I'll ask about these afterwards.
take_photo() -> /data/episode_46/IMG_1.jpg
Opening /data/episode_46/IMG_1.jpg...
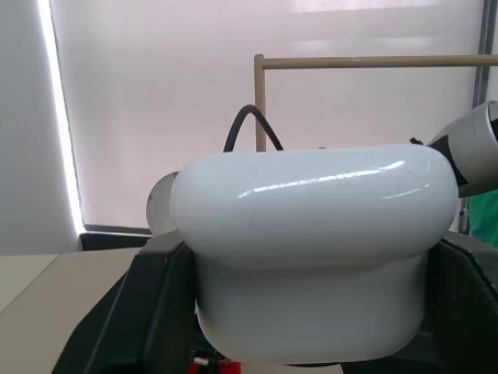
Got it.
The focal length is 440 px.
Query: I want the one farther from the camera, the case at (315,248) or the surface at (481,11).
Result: The surface at (481,11)
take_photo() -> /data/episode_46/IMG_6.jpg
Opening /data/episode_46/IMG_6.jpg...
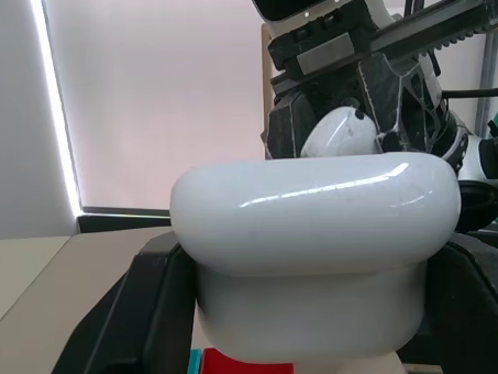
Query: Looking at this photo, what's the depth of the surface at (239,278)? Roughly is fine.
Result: 3 inches
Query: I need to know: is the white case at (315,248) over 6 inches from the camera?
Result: No
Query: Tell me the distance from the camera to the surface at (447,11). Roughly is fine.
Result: 6 inches
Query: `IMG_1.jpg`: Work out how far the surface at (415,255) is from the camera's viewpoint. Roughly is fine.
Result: 3 inches
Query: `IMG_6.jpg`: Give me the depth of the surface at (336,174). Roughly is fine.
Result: 3 inches
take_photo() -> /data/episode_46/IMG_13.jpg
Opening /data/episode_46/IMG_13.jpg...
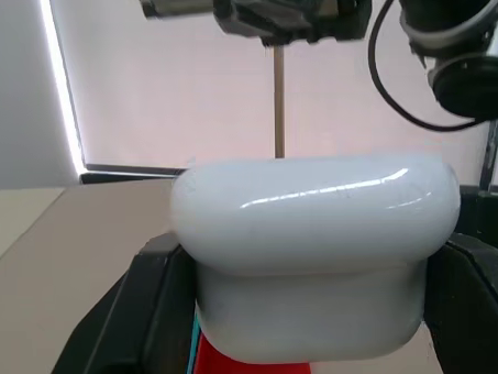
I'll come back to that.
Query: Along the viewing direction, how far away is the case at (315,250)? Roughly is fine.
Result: 3 inches
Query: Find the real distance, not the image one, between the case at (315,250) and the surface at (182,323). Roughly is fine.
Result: 1 inch
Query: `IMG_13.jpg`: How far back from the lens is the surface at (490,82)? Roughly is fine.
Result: 12 inches
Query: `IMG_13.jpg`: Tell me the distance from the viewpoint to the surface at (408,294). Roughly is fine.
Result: 3 inches
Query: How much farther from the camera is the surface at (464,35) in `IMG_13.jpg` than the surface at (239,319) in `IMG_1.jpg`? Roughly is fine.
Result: 8 inches
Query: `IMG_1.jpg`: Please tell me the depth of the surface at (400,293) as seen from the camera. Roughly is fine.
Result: 3 inches
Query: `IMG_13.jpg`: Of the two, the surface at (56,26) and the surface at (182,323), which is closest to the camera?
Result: The surface at (182,323)
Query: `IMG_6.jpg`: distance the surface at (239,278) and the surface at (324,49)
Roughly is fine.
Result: 4 inches
